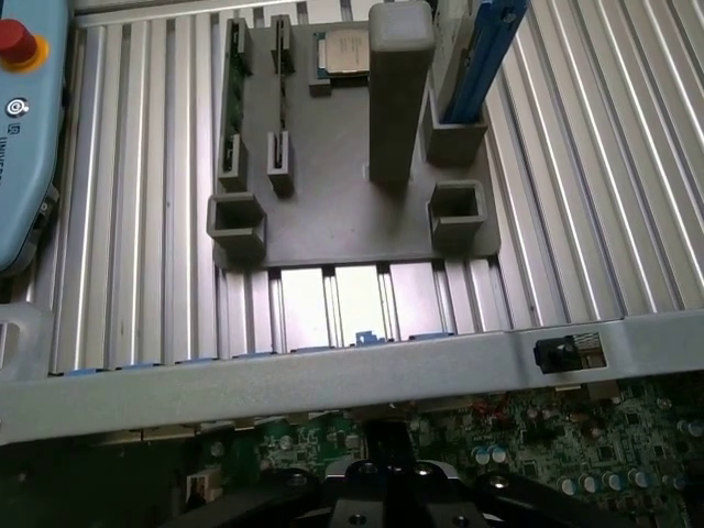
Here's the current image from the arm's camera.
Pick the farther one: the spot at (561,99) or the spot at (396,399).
The spot at (561,99)
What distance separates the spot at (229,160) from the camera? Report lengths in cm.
31.5 cm
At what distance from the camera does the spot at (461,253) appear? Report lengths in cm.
31.3 cm
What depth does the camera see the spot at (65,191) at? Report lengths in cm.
34.1 cm
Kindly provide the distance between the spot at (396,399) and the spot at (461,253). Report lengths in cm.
20.9 cm
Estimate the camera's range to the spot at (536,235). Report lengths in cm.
32.0 cm
